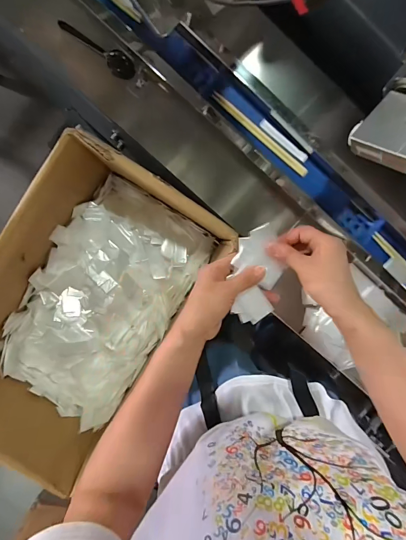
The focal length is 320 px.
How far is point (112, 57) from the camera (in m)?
0.480
